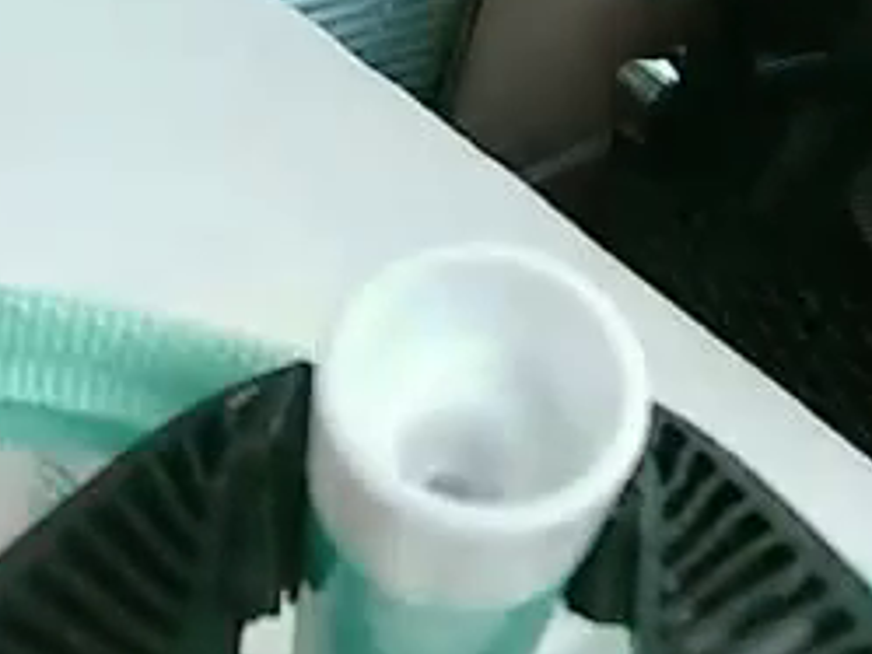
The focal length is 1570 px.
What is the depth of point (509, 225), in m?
0.47
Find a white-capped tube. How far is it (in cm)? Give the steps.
Location: (478, 400)
Opposite edges: (313, 408), (588, 545)
Size in pixels = √((588 - 313)² + (545 - 408)²) = 307 px
Physical size ≈ 2.3 cm
Depth = focal length × physical size / size in pixels = 1570 × 2.3 / 307 = 11.8 cm
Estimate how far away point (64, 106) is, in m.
0.43
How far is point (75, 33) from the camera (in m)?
0.46
